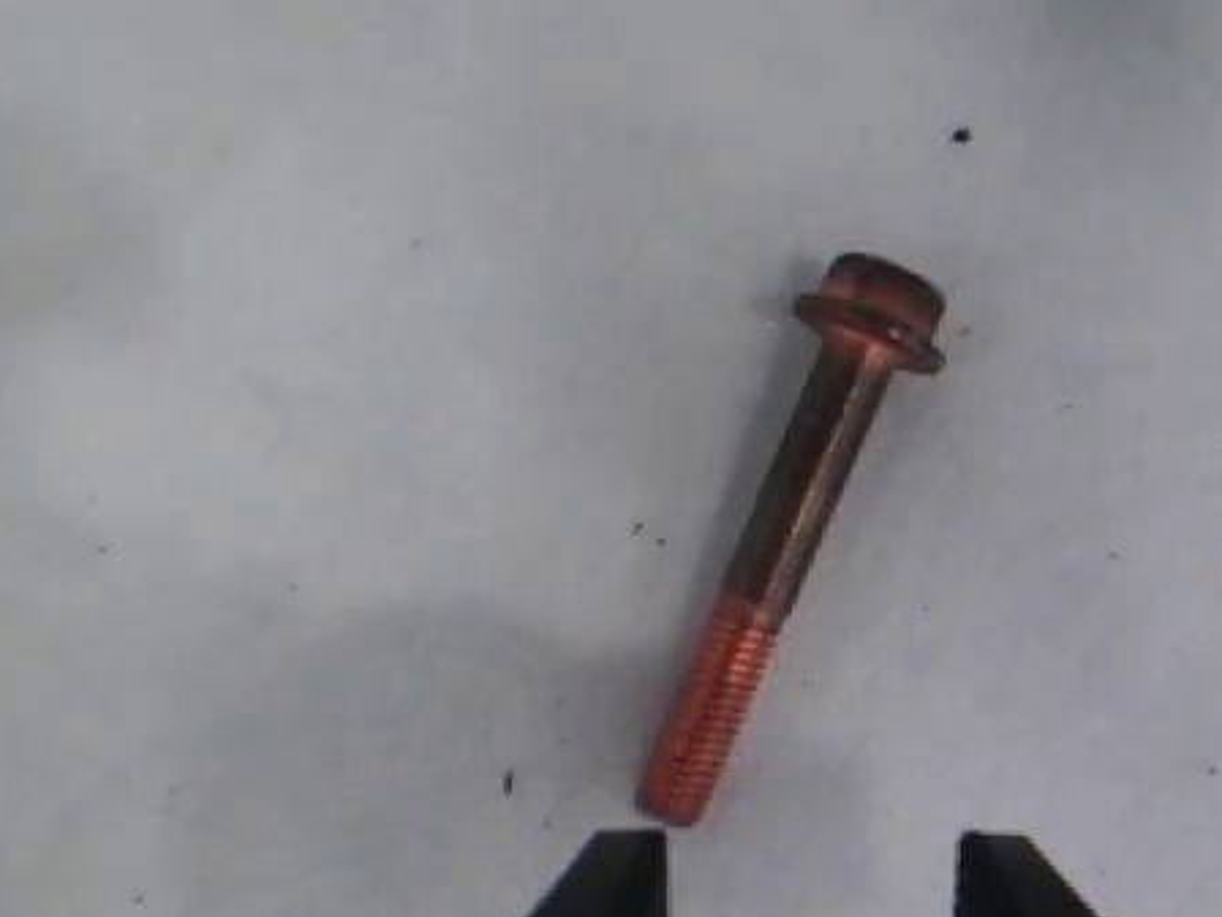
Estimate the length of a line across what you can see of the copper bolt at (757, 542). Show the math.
Actual size ~ 6.4 cm
Endpoints: (664, 718), (903, 269)
Size in pixels = sqrt((903 - 664)**2 + (718 - 269)**2) = 509 px
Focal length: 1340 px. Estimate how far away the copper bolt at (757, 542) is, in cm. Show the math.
Depth = focal length * actual size / size in pixels = 1340 * 6.4 / 509 = 16.8 cm
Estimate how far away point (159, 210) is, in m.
0.162
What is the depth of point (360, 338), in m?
0.166
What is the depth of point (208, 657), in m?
0.164
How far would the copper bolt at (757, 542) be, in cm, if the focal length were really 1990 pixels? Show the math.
Depth = focal length * actual size / size in pixels = 1990 * 6.4 / 509 = 25.0 cm
